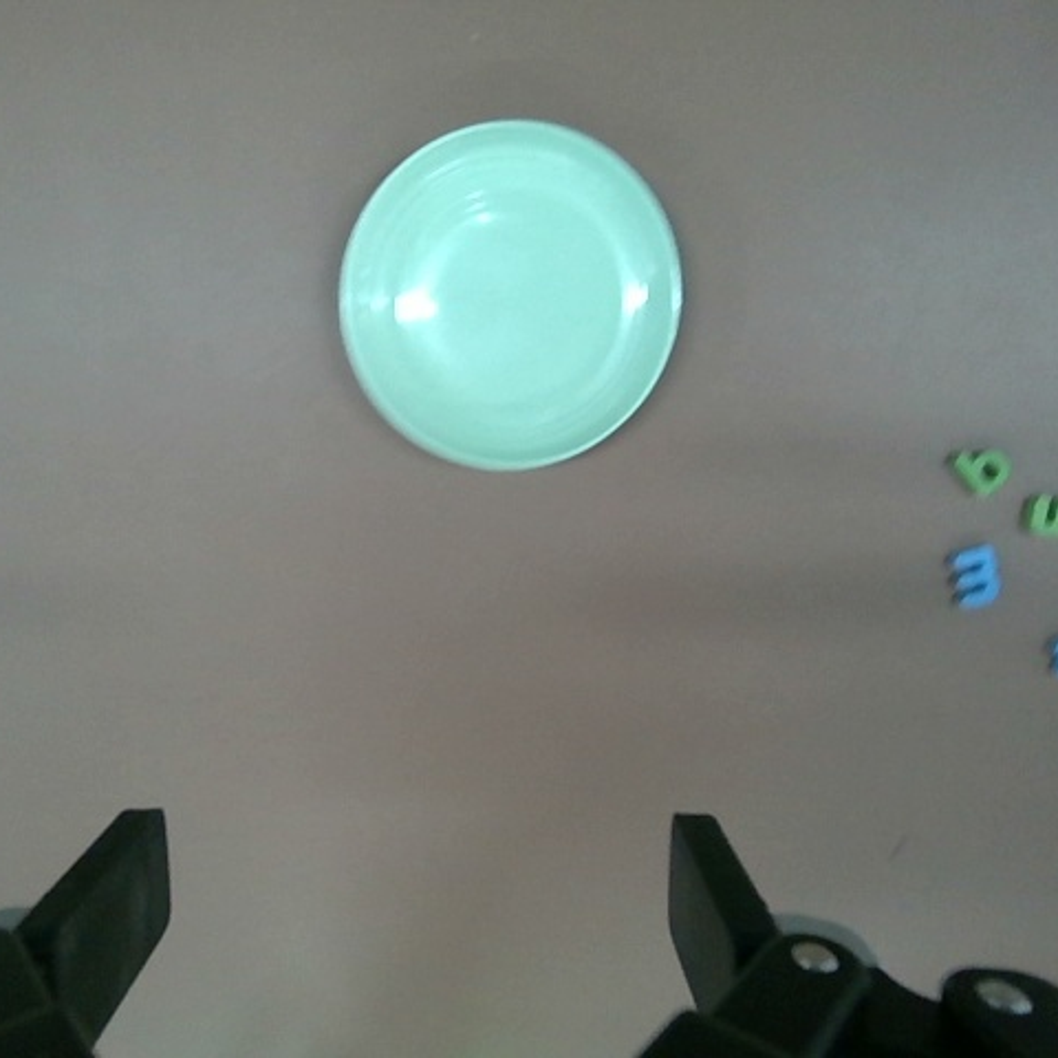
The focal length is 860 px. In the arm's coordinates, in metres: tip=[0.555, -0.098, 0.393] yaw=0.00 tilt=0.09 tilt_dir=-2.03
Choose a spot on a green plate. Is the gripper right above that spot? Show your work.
Green plate: at (512, 287)
Going straight down, the gripper lands at: (480, 530)
Offset right in the image ≈ 0.023 m
Offset up in the image ≈ 0.152 m
Image right, in the arm's axes = (cos(yaw), sin(yaw)) = (cos(0.00), sin(0.00)) = (1.000, 0.000)
Image up, in the arm's axes = (-sin(yaw), cos(yaw)) = (0.000, 1.000)
Move = offset right * image right + offset up * image up = 0.023 * (1.000, 0.000) + 0.152 * (0.000, 1.000) = (0.023, 0.152) m
Goal = tip + move = (0.555, -0.098) + (0.023, 0.152) = (0.578, 0.054) m
Distance to move = sqrt(0.023^2 + 0.152^2) = 0.154 m
Lined up (within 0.02 m)? 0.154 >= 0.02, so no
